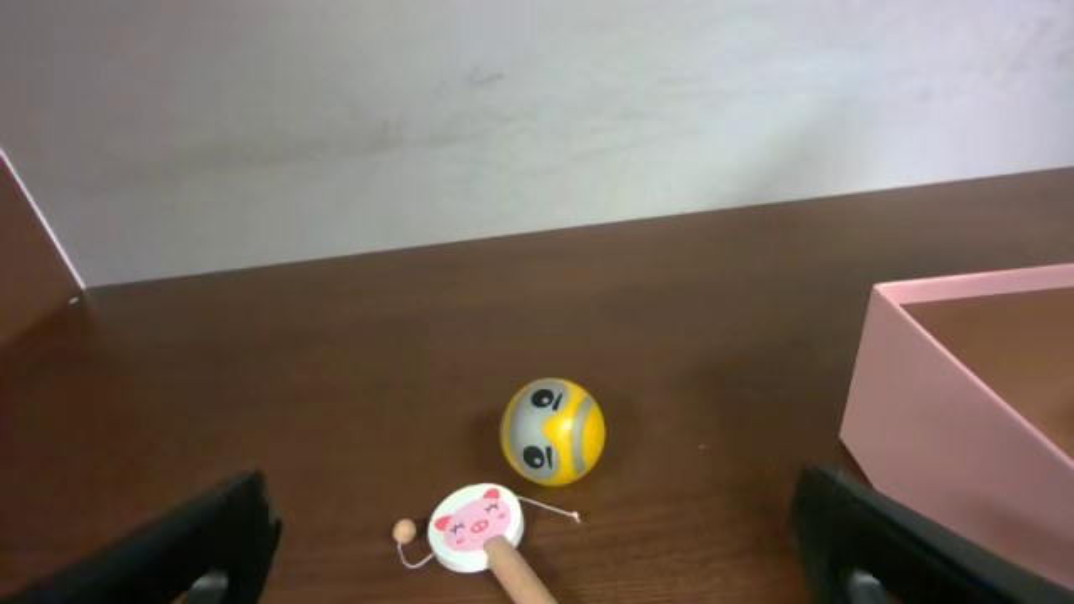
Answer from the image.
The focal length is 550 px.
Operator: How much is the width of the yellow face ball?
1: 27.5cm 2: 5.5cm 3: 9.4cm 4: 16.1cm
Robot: 2
